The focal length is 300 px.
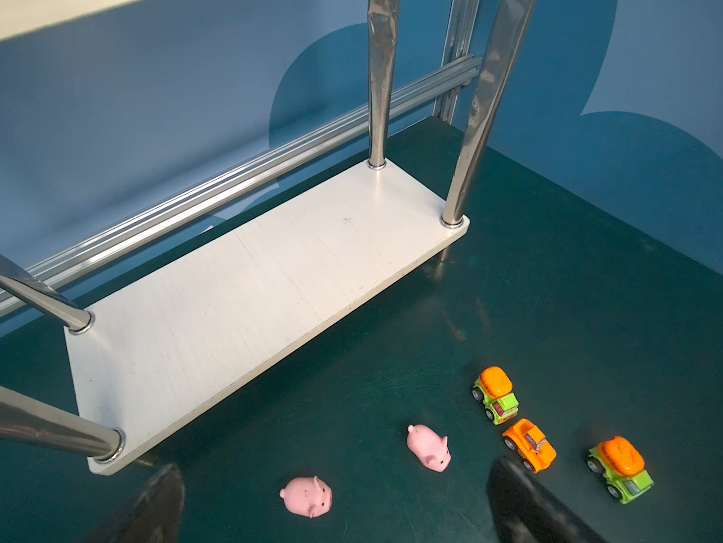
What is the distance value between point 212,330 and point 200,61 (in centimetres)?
31.6

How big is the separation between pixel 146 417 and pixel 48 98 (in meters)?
0.34

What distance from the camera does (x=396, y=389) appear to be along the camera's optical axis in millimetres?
357

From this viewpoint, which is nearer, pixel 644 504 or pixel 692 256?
pixel 644 504

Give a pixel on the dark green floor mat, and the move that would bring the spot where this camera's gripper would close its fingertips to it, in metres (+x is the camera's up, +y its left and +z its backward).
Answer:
(563, 306), offset (0.013, -0.276, -0.343)

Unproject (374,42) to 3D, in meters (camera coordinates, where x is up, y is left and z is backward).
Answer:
(0.236, -0.012, -0.367)

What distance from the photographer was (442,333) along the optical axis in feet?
1.32

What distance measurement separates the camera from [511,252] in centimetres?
48.5

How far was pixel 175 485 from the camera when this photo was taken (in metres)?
0.08

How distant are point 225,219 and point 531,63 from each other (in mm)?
561

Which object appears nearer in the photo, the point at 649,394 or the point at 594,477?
the point at 594,477

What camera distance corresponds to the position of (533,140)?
605 mm

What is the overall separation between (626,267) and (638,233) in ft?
0.24

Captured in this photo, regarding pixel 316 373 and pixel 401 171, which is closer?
pixel 316 373

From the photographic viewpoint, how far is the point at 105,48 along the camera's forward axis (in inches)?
12.82

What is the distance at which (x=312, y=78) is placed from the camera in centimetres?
49.7

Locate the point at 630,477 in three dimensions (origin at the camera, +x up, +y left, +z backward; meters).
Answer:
(-0.177, -0.247, -0.290)

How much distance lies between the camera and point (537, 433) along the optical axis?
0.30m
